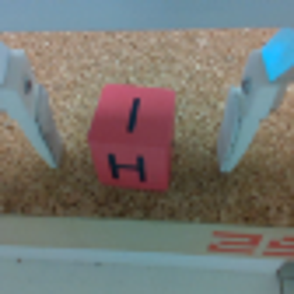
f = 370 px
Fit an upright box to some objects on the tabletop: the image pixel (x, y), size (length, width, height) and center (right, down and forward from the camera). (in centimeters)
- red letter cube: [131, 131]; [3.6, 3.5, 3.6]; [-0.5, -0.3, 17.6] cm

